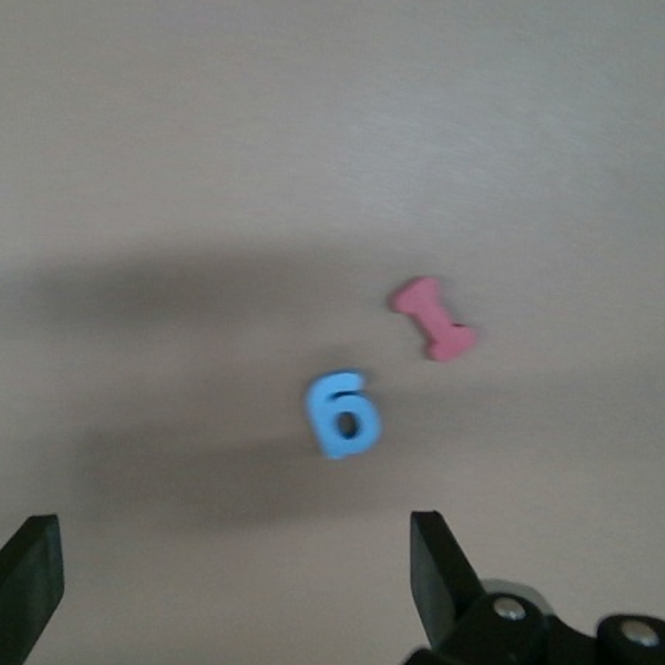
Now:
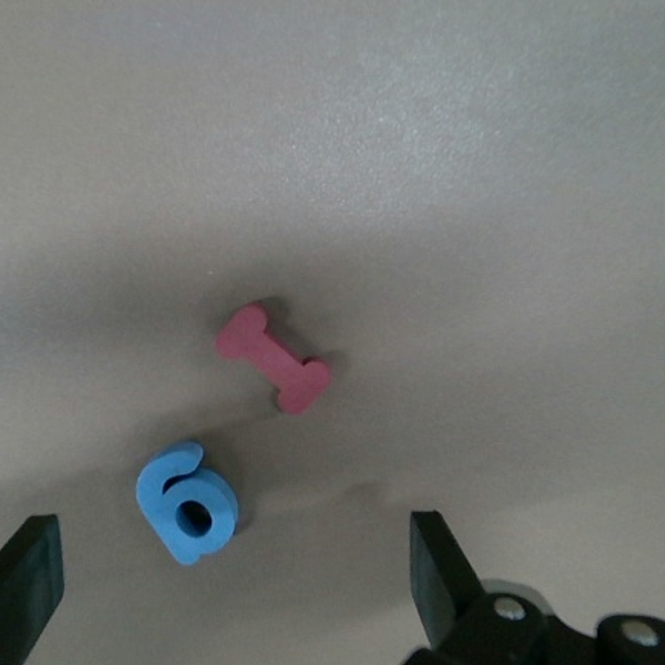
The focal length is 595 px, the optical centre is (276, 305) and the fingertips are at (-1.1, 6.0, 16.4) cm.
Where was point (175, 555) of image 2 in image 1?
[326, 450]
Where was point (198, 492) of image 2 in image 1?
[355, 406]
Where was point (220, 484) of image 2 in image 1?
[371, 404]
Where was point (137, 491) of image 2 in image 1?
[306, 397]
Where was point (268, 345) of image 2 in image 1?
[432, 308]
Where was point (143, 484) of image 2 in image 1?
[312, 393]
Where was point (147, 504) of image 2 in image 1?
[313, 408]
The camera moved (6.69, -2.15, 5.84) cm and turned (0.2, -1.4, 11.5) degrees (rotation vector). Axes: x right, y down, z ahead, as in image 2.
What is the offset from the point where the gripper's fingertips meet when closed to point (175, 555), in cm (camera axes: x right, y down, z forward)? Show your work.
In image 1: (326, 450)
Lens distortion: small
With the camera's turn undone = (326, 450) rotated by (-0.2, 1.4, -11.5) degrees = (369, 438)
Parallax in x = 369 - 175 = 194 px
Pixels from centre = 369 - 276 = 93 px
Depth = (focal length * move right - pixels from centre * move ahead) / parallax = (595 * 6.69 - 93 * 5.84) / 194 = (3980.55 - 543.12) / 194 = 3437.43 / 194 = 17.7 cm
Right of the camera = (x - centre x) * depth / focal length = (175 - 276) * 17.7 / 595 = -3.0 cm
Down from the camera = (y - centre y) * depth / focal length = (555 - 305) * 17.7 / 595 = 7.4 cm
Offset = (right, down, depth) - fingertips = (-3.0, 7.4, 17.7) - (-1.1, 6.0, 16.4) = (-1.9, 1.4, 1.3) cm
If I closed now, would that point be between the fingertips? maybe
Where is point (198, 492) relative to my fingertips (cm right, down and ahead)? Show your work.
In image 1: (355, 406)
Lens distortion: small
With the camera's turn undone = (355, 406) rotated by (-0.2, 1.4, -11.5) degrees = (389, 389)
Parallax in x = 389 - 198 = 191 px
Pixels from centre = 389 - 276 = 113 px
Depth = (focal length * move right - pixels from centre * move ahead) / parallax = (595 * 6.69 - 113 * 5.84) / 191 = (3980.55 - 659.92) / 191 = 3320.63 / 191 = 17.4 cm
Right of the camera = (x - centre x) * depth / focal length = (198 - 276) * 17.4 / 595 = -2.3 cm
Down from the camera = (y - centre y) * depth / focal length = (492 - 305) * 17.4 / 595 = 5.5 cm
Offset = (right, down, depth) - fingertips = (-2.3, 5.5, 17.4) - (-1.1, 6.0, 16.4) = (-1.2, -0.5, 1.0) cm
If I closed now, would that point be between the fingertips? maybe
